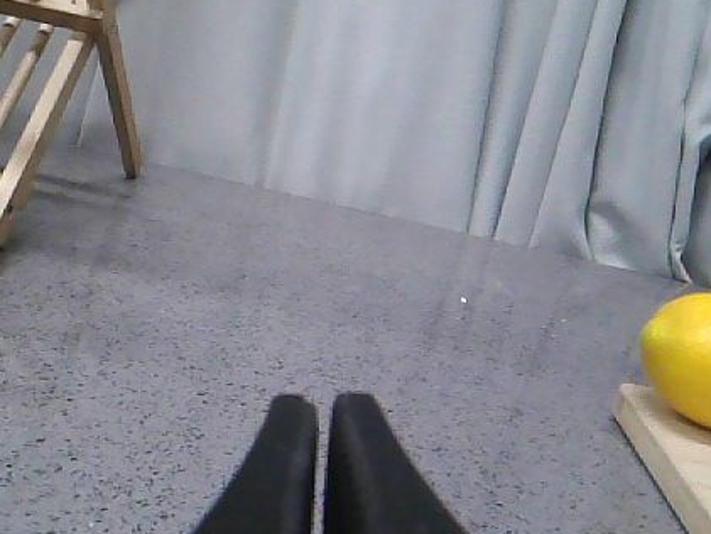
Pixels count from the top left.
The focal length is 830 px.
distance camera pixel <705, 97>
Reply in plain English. About 712 mm from the camera.
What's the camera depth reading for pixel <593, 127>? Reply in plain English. 743 mm, roughly.
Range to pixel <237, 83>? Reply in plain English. Roughly 757 mm.
